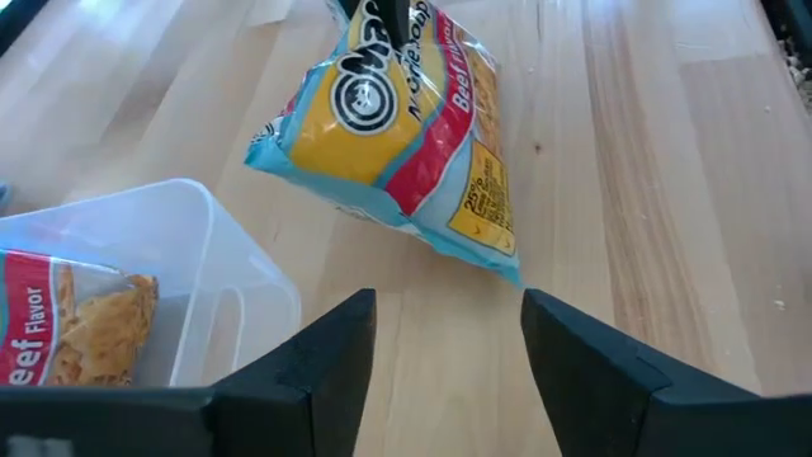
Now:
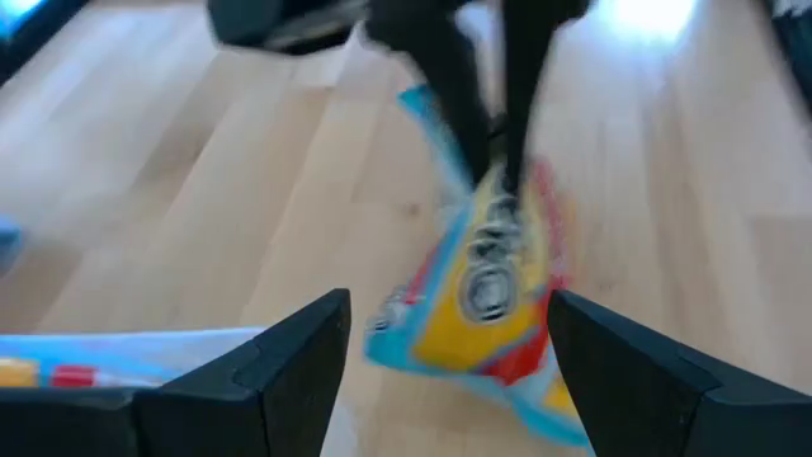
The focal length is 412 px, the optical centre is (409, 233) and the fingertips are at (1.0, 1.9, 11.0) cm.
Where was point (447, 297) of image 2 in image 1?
[319, 98]
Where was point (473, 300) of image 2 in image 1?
[351, 107]
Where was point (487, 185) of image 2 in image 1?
[360, 7]
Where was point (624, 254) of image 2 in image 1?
[556, 121]
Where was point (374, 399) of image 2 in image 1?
[321, 265]
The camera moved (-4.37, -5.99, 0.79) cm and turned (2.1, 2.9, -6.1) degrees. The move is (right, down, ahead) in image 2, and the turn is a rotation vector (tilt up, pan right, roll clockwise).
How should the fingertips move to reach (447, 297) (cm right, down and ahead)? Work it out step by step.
Same point in image 1: (319, 98)
Lens distortion: small
Corrected for the turn = (319, 98) rotated by (-2.1, -2.9, 6.1) degrees = (312, 103)
Shift in y = 103 - 297 = -194 px
Pixels from centre = 103 - 233 = -130 px
Depth = (focal length × move down - pixels from centre × move ahead) / shift = (412 × (-5.99) - (-130) × 0.79) / (-194) = (-2467.88 - (-102.7)) / (-194) = -2365.18 / (-194) = 12.2 cm
Right of the camera = (x - centre x) × depth / focal length = (447 - 409) × 12.2 / 412 = 1.1 cm
Down from the camera = (y - centre y) × depth / focal length = (297 - 233) × 12.2 / 412 = 1.9 cm
Offset = (right, down, depth) - fingertips = (1.1, 1.9, 12.2) - (1.0, 1.9, 11.0) = (0.1, 0.0, 1.2) cm
Between the fingers? maybe
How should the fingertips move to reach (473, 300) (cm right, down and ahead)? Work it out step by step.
Same point in image 1: (351, 107)
Lens distortion: small
Corrected for the turn = (351, 107) rotated by (-2.1, -2.9, 6.1) degrees = (343, 116)
Shift in y = 116 - 300 = -184 px
Pixels from centre = 116 - 233 = -117 px
Depth = (focal length × move down - pixels from centre × move ahead) / shift = (412 × (-5.99) - (-117) × 0.79) / (-184) = (-2467.88 - (-92.43)) / (-184) = -2375.45 / (-184) = 12.9 cm
Right of the camera = (x - centre x) × depth / focal length = (473 - 409) × 12.9 / 412 = 2.0 cm
Down from the camera = (y - centre y) × depth / focal length = (300 - 233) × 12.9 / 412 = 2.1 cm
Offset = (right, down, depth) - fingertips = (2.0, 2.1, 12.9) - (1.0, 1.9, 11.0) = (1.0, 0.2, 1.9) cm
Between the fingers? no
